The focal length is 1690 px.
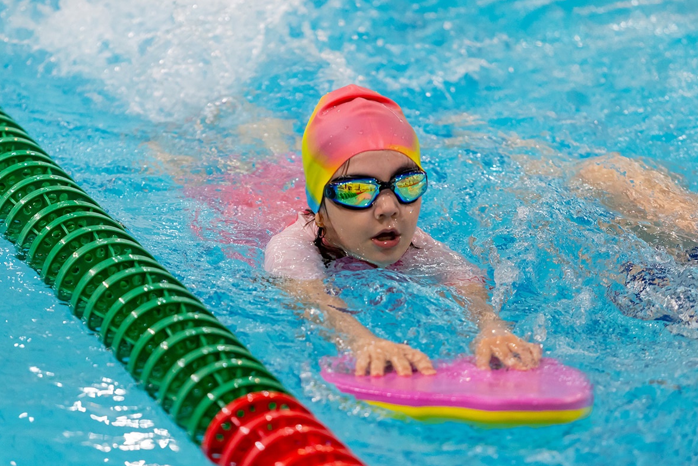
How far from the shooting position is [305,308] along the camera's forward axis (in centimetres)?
593

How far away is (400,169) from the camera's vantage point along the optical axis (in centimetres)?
605

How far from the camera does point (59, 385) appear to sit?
5.24 metres

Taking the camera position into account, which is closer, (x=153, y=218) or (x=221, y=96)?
(x=153, y=218)

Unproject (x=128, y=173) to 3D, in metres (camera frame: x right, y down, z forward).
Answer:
(-1.06, -0.28, 8.14)

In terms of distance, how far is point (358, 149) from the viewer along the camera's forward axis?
6041mm

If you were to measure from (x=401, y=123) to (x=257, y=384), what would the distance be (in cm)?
187

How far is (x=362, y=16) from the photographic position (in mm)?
11639

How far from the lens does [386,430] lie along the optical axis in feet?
16.1

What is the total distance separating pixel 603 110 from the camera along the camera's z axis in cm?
1002

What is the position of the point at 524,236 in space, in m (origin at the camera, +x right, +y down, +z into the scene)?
(0.75, 0.01, 7.19)

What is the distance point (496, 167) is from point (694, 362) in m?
3.09

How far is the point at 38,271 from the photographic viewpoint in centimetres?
603

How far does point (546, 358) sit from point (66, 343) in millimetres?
1573

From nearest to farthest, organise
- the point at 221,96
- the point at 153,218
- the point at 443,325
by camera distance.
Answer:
the point at 443,325 < the point at 153,218 < the point at 221,96

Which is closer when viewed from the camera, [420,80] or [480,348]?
[480,348]

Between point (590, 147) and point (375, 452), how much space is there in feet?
15.7

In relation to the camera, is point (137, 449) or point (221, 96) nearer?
point (137, 449)

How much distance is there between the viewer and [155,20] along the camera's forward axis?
1077 cm

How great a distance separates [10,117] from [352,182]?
2.80 meters

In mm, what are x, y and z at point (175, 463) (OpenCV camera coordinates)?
(-479, 637, 4669)

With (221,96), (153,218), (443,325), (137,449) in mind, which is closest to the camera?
(137,449)

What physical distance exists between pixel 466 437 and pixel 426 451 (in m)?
0.14
